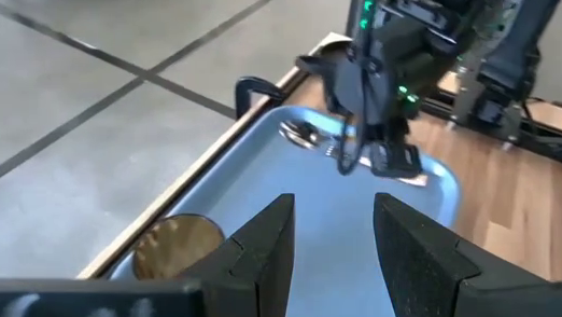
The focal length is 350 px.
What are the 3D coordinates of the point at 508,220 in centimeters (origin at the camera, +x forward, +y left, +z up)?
(51.8, -35.6, -9.7)

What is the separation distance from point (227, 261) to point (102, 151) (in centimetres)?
185.9

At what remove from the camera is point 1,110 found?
1904mm

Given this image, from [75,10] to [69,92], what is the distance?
1.05m

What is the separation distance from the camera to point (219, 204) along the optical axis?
527 millimetres

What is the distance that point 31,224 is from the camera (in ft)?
4.75

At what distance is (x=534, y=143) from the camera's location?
2.016ft

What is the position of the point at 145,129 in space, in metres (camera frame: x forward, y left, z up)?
(1.833, 0.688, 0.147)

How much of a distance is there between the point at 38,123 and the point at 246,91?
1643 mm

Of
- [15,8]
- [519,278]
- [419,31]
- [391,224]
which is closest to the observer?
[519,278]

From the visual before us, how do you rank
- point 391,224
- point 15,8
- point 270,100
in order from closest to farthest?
point 391,224 → point 270,100 → point 15,8

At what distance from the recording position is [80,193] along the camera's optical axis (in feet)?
5.10

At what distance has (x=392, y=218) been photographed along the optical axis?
87 millimetres

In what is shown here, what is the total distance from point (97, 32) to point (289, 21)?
1.38m

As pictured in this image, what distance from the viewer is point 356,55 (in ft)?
0.92

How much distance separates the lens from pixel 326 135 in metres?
0.63

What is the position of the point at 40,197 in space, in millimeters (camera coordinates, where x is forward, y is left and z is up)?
(1537, 1008, -164)

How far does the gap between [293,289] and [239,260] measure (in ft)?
1.33

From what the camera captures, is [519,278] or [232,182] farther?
[232,182]

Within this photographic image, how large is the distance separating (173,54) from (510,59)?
7.111 ft

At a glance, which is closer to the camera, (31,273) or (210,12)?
(31,273)

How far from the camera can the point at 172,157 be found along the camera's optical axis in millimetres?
1706
